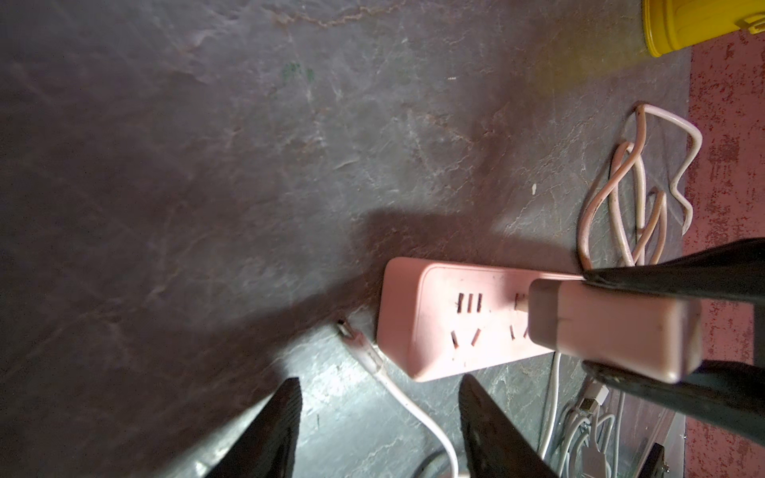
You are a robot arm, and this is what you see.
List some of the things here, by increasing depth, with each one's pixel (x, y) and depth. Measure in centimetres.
white power cord: [359, 347]; 11.6 cm
white power cord: [547, 431]; 21.8 cm
white USB cable: [583, 421]; 23.9 cm

